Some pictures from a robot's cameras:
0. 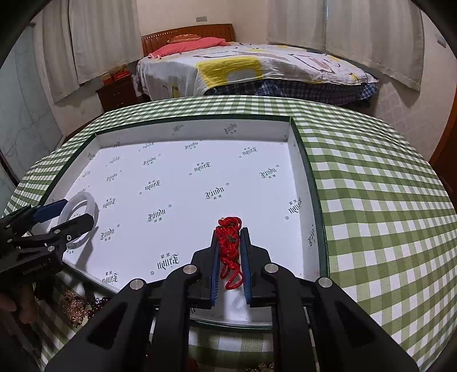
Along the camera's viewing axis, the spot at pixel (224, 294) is 10.5 cm out.
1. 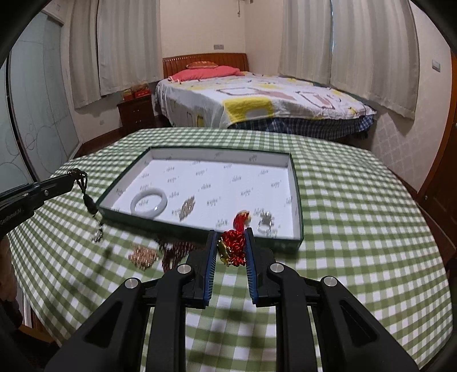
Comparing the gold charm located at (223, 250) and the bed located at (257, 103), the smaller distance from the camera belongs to the gold charm.
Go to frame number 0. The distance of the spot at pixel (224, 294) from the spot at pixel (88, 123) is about 273.4 cm.
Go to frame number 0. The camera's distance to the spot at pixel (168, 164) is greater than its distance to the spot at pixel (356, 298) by 11.1 cm.
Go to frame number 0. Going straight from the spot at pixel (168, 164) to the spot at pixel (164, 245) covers 10.3 cm.
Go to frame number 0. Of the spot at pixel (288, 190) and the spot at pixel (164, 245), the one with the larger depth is the spot at pixel (288, 190).
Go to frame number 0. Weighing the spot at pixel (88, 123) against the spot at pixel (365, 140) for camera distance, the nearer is the spot at pixel (365, 140).
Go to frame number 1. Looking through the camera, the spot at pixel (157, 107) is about 213.0 cm away.
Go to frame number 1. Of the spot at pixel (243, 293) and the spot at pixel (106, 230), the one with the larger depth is the spot at pixel (106, 230).
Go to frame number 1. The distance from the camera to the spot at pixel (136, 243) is 22.3 cm.
